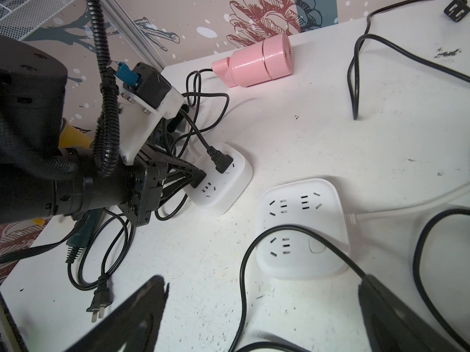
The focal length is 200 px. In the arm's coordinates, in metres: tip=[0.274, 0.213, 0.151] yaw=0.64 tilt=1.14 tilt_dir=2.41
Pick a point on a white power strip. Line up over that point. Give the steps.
White power strip: pixel (292, 257)
Going straight down, the gripper lands at: (320, 308)
Error right in the image ~ -0.015 m
Error up in the image ~ 0.039 m
Image right, in the arm's axes = (cos(yaw), sin(yaw)) = (cos(0.64), sin(0.64)) = (0.802, 0.597)
Image up, in the arm's axes = (-sin(yaw), cos(yaw)) = (-0.597, 0.802)
Move = error right * image right + error up * image up = -0.015 * (0.802, 0.597) + 0.039 * (-0.597, 0.802) = (-0.035, 0.022) m
Goal = tip + move = (0.274, 0.213) + (-0.035, 0.022) = (0.239, 0.235) m
Distance to move = sqrt((-0.035)**2 + 0.022**2) = 0.041 m
Lined up to begin with (within 0.02 m)? 0.041 >= 0.02, so no
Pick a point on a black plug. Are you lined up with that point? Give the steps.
Black plug: pixel (102, 301)
Going straight down, the gripper lands at: (320, 308)
Error right in the image ~ -0.316 m
Error up in the image ~ 0.013 m
Image right, in the arm's axes = (cos(yaw), sin(yaw)) = (cos(0.64), sin(0.64)) = (0.802, 0.597)
Image up, in the arm's axes = (-sin(yaw), cos(yaw)) = (-0.597, 0.802)
Move = error right * image right + error up * image up = -0.316 * (0.802, 0.597) + 0.013 * (-0.597, 0.802) = (-0.261, -0.178) m
Goal = tip + move = (0.274, 0.213) + (-0.261, -0.178) = (0.013, 0.035) m
Distance to move = sqrt((-0.261)**2 + (-0.178)**2) = 0.316 m
Lined up (within 0.02 m)? 0.316 >= 0.02, so no
